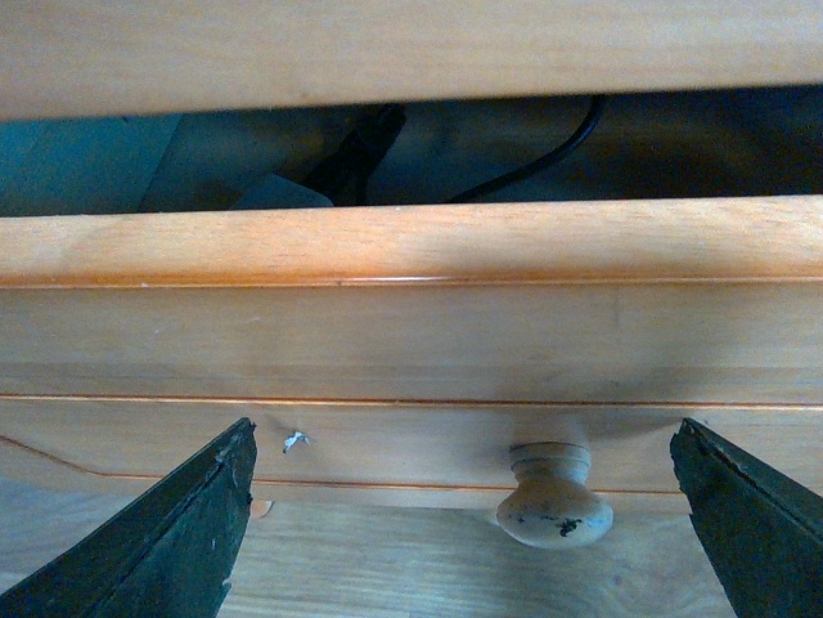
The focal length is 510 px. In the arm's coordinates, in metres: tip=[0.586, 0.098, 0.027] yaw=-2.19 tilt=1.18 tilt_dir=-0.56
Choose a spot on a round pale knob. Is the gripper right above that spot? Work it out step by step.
Round pale knob: pixel (556, 498)
Going straight down, the gripper lands at: (452, 430)
Offset right in the image ~ 0.020 m
Offset up in the image ~ -0.010 m
Image right, in the arm's axes = (cos(yaw), sin(yaw)) = (cos(-2.19), sin(-2.19)) = (-0.580, -0.814)
Image up, in the arm's axes = (-sin(yaw), cos(yaw)) = (0.814, -0.580)
Move = offset right * image right + offset up * image up = 0.020 * (-0.580, -0.814) + (-0.010) * (0.814, -0.580) = (-0.020, -0.010) m
Target = tip + move = (0.586, 0.098) + (-0.020, -0.010) = (0.566, 0.088) m
Length of the move = sqrt((-0.020)**2 + (-0.010)**2) = 0.022 m
Lined up (within 0.02 m)? 0.022 >= 0.02, so no
